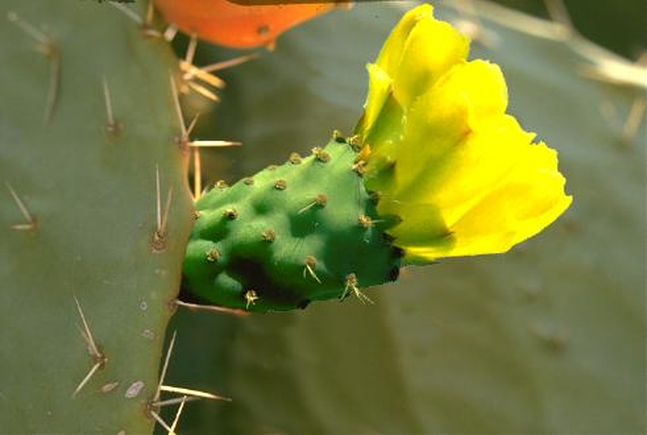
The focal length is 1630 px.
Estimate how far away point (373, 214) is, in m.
0.349
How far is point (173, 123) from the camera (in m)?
0.383
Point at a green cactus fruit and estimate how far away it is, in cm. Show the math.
Location: (290, 235)
Edge pixels: (185, 264), (388, 219)
Span in pixels = sqrt((388 - 185)**2 + (264 - 219)**2) = 208 px
Real span ~ 4.5 cm
Distance = focal length * real span / span in pixels = 1630 * 4.5 / 208 = 35.3 cm
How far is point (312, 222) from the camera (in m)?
0.350
